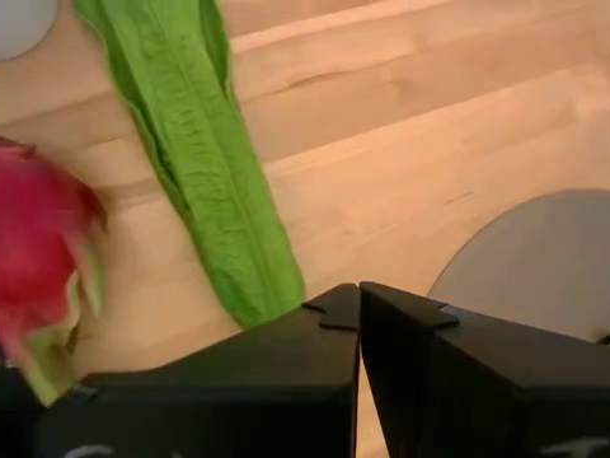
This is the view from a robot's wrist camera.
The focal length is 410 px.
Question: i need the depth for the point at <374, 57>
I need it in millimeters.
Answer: 316mm

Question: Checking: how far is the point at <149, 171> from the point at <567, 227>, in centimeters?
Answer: 35.2cm

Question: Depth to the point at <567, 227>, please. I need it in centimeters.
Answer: 36.2cm

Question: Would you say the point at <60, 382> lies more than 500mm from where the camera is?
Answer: Nope

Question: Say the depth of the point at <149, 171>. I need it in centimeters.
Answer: 27.8cm

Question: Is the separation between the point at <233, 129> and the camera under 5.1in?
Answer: Nope

